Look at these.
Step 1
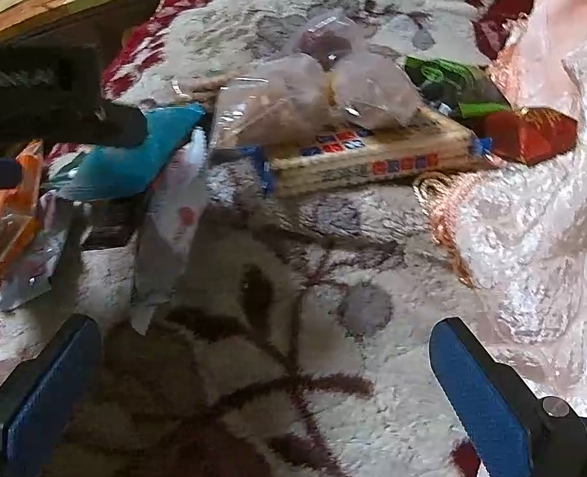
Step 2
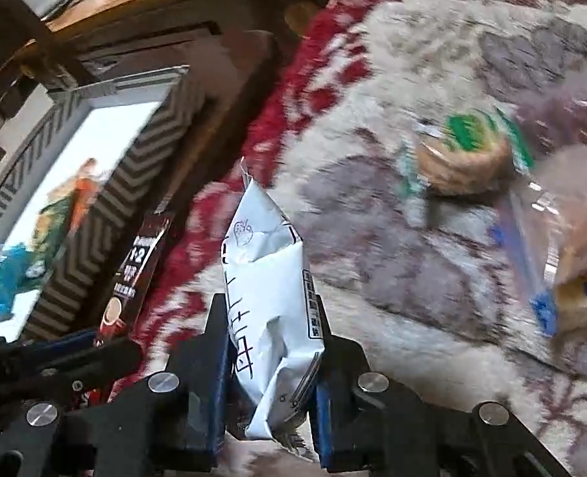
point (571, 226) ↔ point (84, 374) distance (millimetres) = 199
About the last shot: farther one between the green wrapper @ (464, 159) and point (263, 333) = green wrapper @ (464, 159)
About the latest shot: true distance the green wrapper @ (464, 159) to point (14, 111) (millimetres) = 2726
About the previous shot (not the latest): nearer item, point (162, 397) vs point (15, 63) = point (15, 63)
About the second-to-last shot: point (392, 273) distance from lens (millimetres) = 180
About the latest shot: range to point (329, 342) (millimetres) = 96
